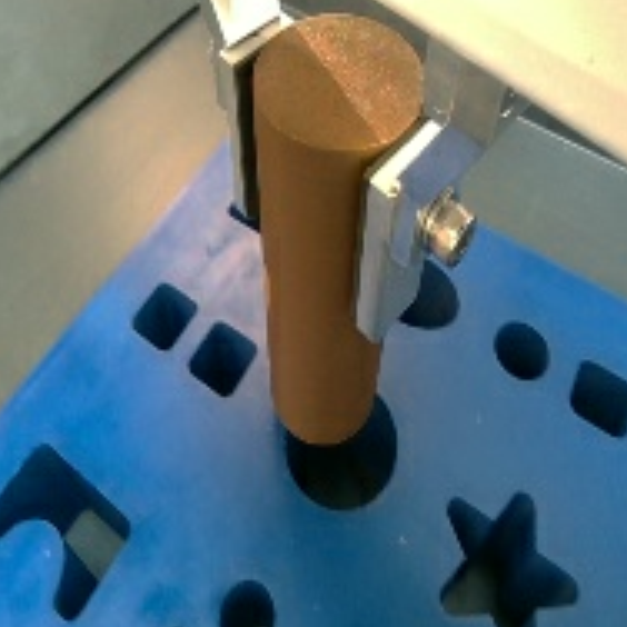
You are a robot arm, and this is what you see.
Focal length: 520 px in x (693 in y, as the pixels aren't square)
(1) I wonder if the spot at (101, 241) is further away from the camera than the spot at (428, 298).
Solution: Yes.
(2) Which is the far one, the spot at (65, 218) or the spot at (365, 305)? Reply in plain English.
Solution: Looks like the spot at (65, 218).
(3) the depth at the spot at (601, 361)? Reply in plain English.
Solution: Around 21.5cm.
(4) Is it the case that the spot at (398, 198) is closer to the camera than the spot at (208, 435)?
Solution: Yes.
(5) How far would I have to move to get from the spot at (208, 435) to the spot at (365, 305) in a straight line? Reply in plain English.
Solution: It comes to 9.5cm.
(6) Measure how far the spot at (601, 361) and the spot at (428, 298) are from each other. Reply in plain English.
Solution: About 7.7cm.
